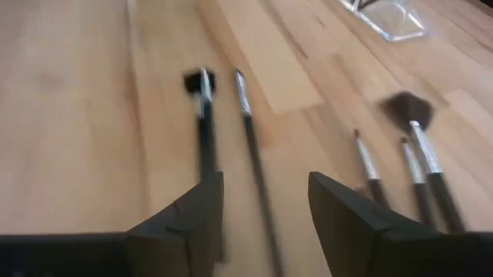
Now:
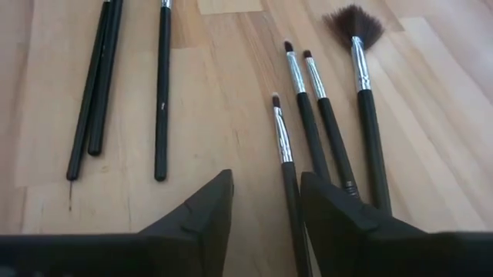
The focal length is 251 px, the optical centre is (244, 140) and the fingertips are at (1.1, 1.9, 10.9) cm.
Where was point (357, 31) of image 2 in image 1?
[413, 114]
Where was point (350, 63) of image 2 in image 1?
[413, 145]
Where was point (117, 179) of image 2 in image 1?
out of view
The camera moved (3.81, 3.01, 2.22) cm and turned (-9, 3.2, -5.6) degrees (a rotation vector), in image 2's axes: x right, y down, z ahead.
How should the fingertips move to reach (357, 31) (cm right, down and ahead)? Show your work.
Match in image 1: (413, 114)
Lens distortion: small
Without the rotation = (413, 114) rotated by (9, -3.2, 5.6) degrees = (401, 91)
Parallax in y = 91 - 31 = 60 px
Pixels from centre = 91 - 140 = -49 px
Depth = (focal length * move down - pixels from centre * move ahead) / parallax = (251 * 3.01 - (-49) * 2.22) / 60 = (755.51 - (-108.78)) / 60 = 864.29 / 60 = 14.4 cm
Right of the camera = (x - centre x) * depth / focal length = (357 - 244) * 14.4 / 251 = 6.5 cm
Down from the camera = (y - centre y) * depth / focal length = (31 - 140) * 14.4 / 251 = -6.3 cm
Offset = (right, down, depth) - fingertips = (6.5, -6.3, 14.4) - (1.1, 1.9, 10.9) = (5.4, -8.2, 3.5) cm
Would the fingertips close on that exact spot? no
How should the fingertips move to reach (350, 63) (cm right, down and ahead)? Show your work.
Match in image 1: (413, 145)
Lens distortion: small
Without the rotation = (413, 145) rotated by (9, -3.2, 5.6) degrees = (395, 121)
Parallax in y = 121 - 63 = 58 px
Pixels from centre = 121 - 140 = -19 px
Depth = (focal length * move down - pixels from centre * move ahead) / parallax = (251 * 3.01 - (-19) * 2.22) / 58 = (755.51 - (-42.18)) / 58 = 797.69 / 58 = 13.8 cm
Right of the camera = (x - centre x) * depth / focal length = (350 - 244) * 13.8 / 251 = 5.8 cm
Down from the camera = (y - centre y) * depth / focal length = (63 - 140) * 13.8 / 251 = -4.2 cm
Offset = (right, down, depth) - fingertips = (5.8, -4.2, 13.8) - (1.1, 1.9, 10.9) = (4.7, -6.1, 2.9) cm
Would the fingertips close on that exact spot? no
